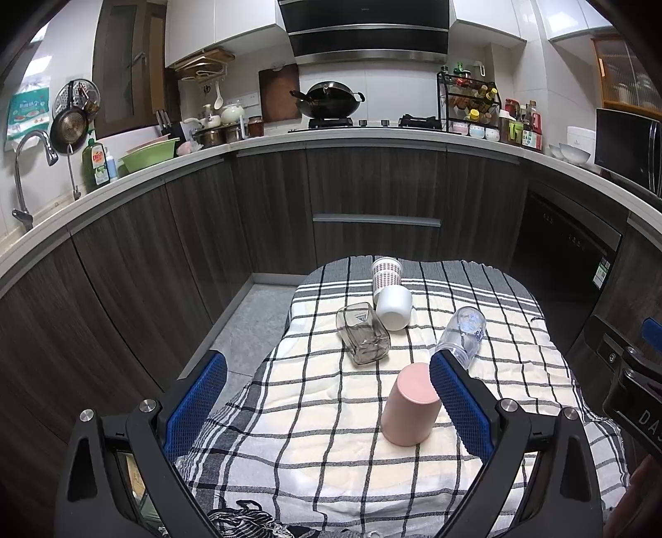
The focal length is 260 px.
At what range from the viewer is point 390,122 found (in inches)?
48.12

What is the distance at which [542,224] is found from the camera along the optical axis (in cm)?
71.6

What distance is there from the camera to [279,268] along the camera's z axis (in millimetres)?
1358

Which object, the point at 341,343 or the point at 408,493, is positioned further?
the point at 341,343

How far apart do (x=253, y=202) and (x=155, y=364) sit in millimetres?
849

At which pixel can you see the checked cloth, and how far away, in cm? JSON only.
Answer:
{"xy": [331, 434], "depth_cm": 29.8}

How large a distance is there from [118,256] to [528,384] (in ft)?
3.284

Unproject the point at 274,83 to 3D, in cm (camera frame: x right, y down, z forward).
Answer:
(-34.4, -125.0, 122.9)

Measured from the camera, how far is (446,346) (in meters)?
0.345

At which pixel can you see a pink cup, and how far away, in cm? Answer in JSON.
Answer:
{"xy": [410, 405], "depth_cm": 23.3}

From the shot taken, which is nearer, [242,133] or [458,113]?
[458,113]

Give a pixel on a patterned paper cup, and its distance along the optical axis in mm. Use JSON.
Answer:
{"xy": [385, 272], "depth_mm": 514}

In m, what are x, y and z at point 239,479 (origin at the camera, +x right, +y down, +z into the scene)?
(-0.106, 0.236, 0.221)

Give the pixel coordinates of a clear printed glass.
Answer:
(463, 337)

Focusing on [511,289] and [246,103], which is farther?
[246,103]

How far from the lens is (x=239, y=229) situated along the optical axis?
122.3 cm

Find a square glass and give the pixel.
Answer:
[364,339]

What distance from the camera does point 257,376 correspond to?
0.386 metres

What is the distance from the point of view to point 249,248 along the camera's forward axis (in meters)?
1.320

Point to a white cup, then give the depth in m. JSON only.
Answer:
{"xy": [394, 307], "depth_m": 0.427}

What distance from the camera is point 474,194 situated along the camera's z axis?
92.4 cm

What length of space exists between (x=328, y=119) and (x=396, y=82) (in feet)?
1.774

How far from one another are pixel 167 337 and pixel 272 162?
0.841 metres
